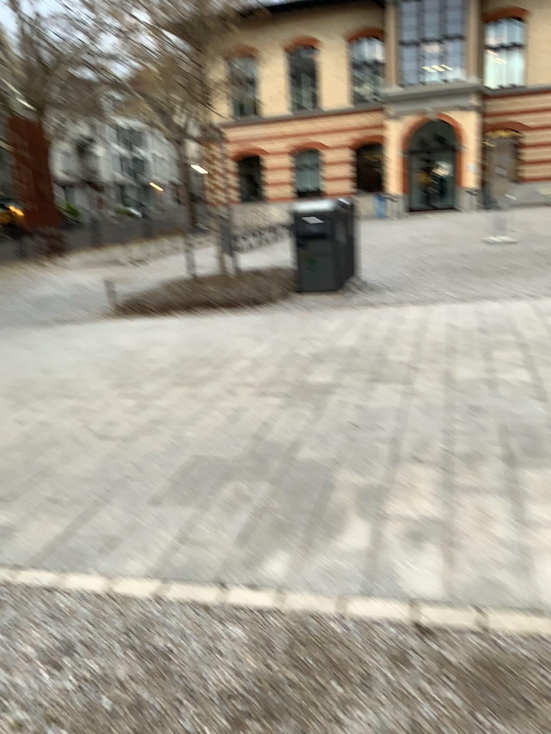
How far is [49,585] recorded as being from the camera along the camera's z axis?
2.54 meters

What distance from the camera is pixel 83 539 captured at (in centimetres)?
290

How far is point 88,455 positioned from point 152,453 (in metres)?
0.42

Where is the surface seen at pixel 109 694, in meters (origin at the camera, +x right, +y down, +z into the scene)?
(-0.53, 1.07, 1.94)

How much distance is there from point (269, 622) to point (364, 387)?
263 cm

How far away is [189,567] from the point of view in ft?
8.43

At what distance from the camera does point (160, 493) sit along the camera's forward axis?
3.33m

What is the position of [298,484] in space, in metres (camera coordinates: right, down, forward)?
(0.13, 0.67, 3.26)

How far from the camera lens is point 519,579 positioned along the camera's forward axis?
2275 millimetres

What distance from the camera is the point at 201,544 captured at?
2740 mm

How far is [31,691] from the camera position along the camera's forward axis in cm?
199

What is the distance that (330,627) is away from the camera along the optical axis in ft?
7.09

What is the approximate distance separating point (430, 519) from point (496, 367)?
224cm

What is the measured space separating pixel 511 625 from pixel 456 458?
4.53 feet

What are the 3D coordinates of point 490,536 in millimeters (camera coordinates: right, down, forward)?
(915, 750, 2576)

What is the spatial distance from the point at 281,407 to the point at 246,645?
2.48 meters

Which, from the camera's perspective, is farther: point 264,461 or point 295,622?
point 264,461

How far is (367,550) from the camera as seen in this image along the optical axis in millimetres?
2566

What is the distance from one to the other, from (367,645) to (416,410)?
2239 mm
